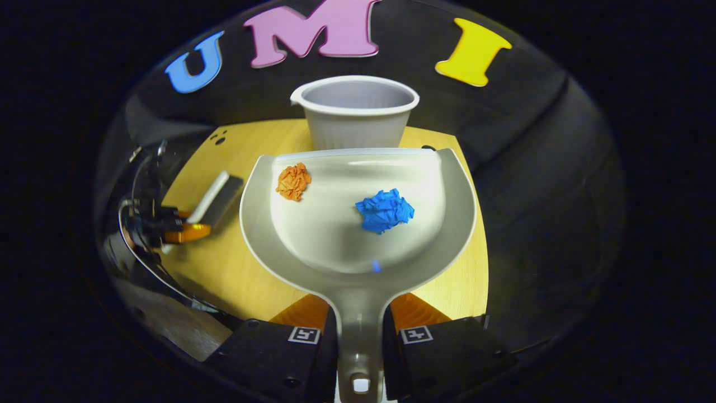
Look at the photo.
<question>Determine whether the bin @ (356, 115) is positioned farther from the camera than the blue paper ball @ (385, 210).
a: No b: Yes</question>
<answer>b</answer>
<question>In three-dimensional space, how far apart are the grey dustpan @ (335, 240) and the blue paper ball @ (385, 210)?
a: 6 cm b: 3 cm</question>
<answer>a</answer>
<question>In terms of distance from the camera, by what margin does the desktop @ (224, 268) exceed the grey dustpan @ (335, 240)?
a: 15 cm b: 24 cm</question>
<answer>a</answer>
<question>Say the depth of the orange paper ball @ (293, 181).
a: 10 cm b: 19 cm</question>
<answer>b</answer>
<question>Is point (485, 257) or is point (423, 221) the farther one from the camera?
a: point (485, 257) b: point (423, 221)</question>
<answer>a</answer>
<question>how about point (325, 177), is it farther than 10 cm from the camera
a: Yes b: No</question>
<answer>a</answer>
<question>Quick one: point (283, 219) nearer the lens than point (234, 241)?
a: No b: Yes</question>
<answer>b</answer>
<question>Estimate how far from the lens point (208, 242) is.
a: 22 cm b: 9 cm c: 34 cm d: 14 cm</question>
<answer>c</answer>
